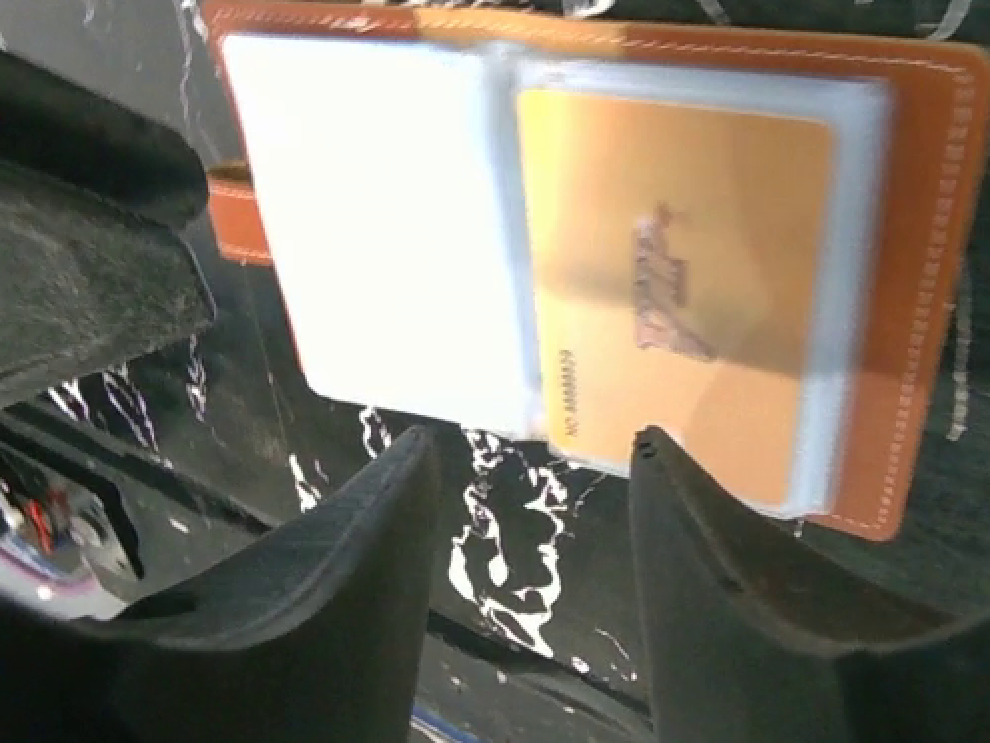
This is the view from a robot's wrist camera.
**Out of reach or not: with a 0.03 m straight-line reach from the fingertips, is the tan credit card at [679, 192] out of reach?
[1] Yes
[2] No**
1

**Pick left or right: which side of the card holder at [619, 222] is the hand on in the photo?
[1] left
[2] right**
1

